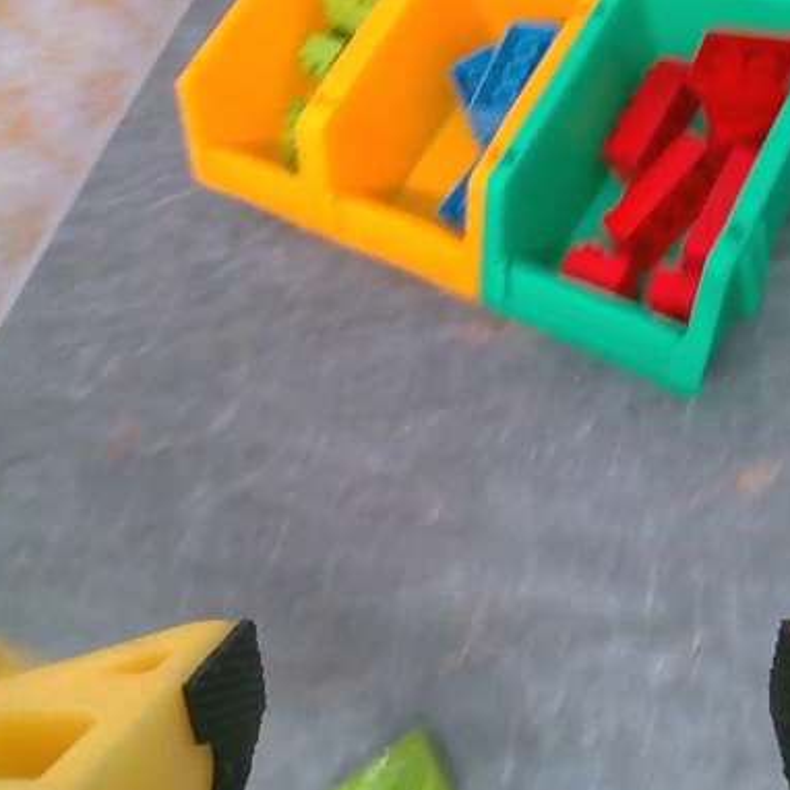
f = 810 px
Question: Which direction would be a mistaken instruction for sliding from the blue brick located at <526, 44> over to the red plastic brick located at <662, 106> in this image, right or left?
Answer: left

Question: If you walked around to the far side and faced the camera, would the blue brick located at <526, 44> be on your left or right relative to the red plastic brick located at <662, 106>?
Answer: right

